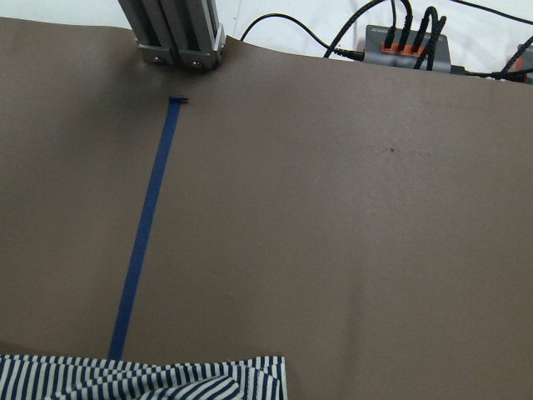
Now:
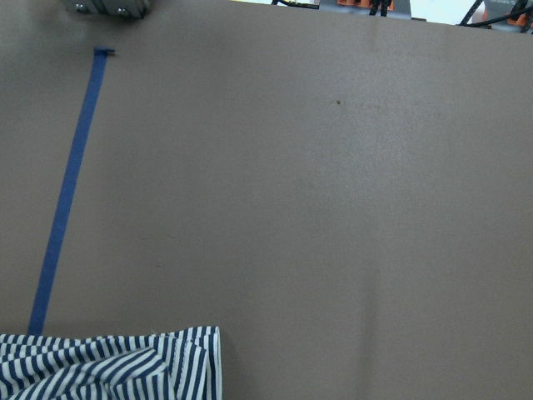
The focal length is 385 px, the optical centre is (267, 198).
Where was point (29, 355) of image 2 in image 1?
[115, 379]
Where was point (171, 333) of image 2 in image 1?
[241, 362]
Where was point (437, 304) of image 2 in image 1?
[487, 342]
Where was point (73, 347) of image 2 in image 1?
[155, 373]
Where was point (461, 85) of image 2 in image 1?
[505, 136]
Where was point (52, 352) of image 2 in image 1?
[135, 377]
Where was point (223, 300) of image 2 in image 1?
[288, 332]
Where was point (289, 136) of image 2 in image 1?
[347, 180]
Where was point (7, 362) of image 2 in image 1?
[96, 385]
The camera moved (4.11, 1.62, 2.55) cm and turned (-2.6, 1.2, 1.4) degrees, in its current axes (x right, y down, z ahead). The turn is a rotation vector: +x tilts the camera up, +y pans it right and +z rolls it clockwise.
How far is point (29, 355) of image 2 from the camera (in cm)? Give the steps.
Same point in image 1: (115, 379)
Lens distortion: small
With the camera's turn undone = (115, 379) rotated by (2.6, -1.2, -1.4) degrees = (113, 363)
Parallax in x = 113 - 29 = 84 px
Pixels from centre = 113 - 267 = -154 px
Depth = (focal length * move right - pixels from centre * move ahead) / parallax = (385 * 4.11 - (-154) * 2.55) / 84 = (1582.35 - (-392.7)) / 84 = 1975.05 / 84 = 23.5 cm
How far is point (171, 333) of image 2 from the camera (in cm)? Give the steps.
Same point in image 1: (241, 362)
Lens distortion: small
With the camera's turn undone = (241, 362) rotated by (2.6, -1.2, -1.4) degrees = (237, 343)
Parallax in x = 237 - 171 = 66 px
Pixels from centre = 237 - 267 = -30 px
Depth = (focal length * move right - pixels from centre * move ahead) / parallax = (385 * 4.11 - (-30) * 2.55) / 66 = (1582.35 - (-76.5)) / 66 = 1658.85 / 66 = 25.1 cm
